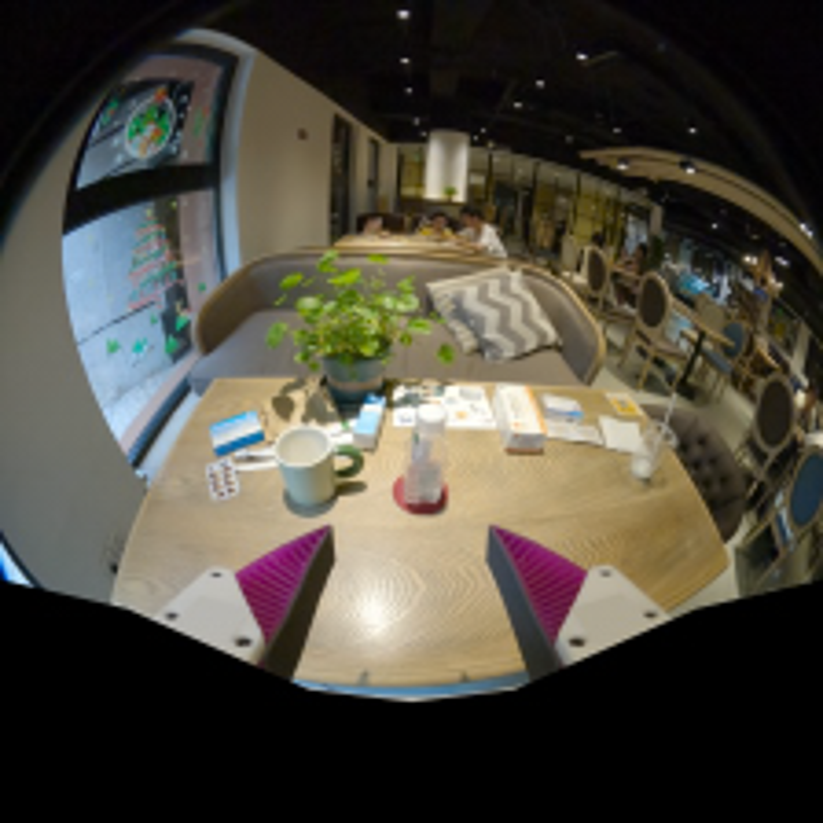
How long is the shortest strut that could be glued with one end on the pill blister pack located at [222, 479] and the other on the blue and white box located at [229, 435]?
1.6 centimetres
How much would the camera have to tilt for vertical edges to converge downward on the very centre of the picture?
51 degrees
